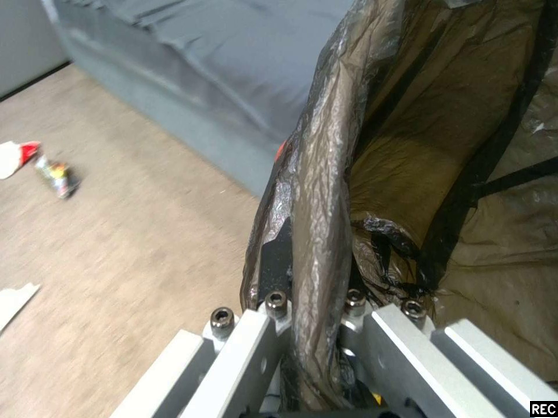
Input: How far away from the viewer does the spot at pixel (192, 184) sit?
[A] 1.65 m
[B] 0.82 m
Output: B
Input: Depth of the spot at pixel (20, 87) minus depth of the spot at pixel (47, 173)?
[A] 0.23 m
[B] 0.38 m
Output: B
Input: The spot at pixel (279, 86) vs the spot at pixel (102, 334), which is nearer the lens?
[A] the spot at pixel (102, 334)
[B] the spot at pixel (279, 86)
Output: B
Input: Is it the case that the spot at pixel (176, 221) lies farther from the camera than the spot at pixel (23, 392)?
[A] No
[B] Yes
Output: B
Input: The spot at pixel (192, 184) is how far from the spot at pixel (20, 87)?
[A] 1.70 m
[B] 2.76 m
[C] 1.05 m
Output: C
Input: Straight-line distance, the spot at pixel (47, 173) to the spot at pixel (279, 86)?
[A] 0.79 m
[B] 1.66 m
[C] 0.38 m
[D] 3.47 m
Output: A
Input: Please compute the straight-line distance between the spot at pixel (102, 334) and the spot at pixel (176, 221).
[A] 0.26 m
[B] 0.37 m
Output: A
